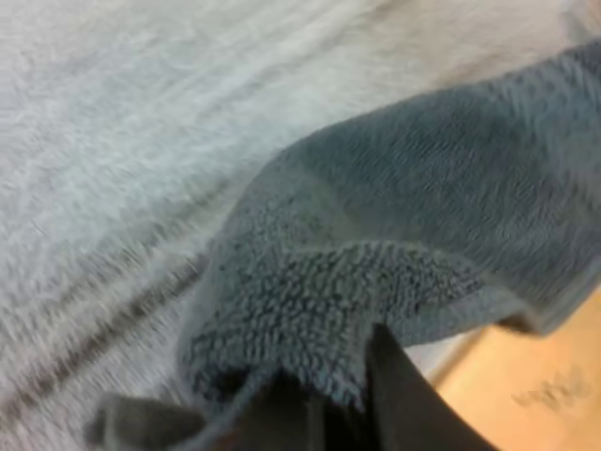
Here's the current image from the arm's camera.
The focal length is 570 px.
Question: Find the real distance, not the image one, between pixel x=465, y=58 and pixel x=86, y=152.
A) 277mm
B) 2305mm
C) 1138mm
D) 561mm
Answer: A) 277mm

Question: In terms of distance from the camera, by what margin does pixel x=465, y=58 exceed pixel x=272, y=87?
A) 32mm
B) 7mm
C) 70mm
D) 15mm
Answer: C) 70mm

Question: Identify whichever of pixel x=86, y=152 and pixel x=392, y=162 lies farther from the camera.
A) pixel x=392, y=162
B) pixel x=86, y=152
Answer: B) pixel x=86, y=152

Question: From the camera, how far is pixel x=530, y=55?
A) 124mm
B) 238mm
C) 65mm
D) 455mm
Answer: D) 455mm

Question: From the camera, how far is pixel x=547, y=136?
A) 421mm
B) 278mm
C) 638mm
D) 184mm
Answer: D) 184mm

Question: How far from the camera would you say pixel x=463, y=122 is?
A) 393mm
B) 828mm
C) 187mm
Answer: C) 187mm

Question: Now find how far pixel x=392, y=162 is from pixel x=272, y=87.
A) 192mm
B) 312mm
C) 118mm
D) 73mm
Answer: A) 192mm

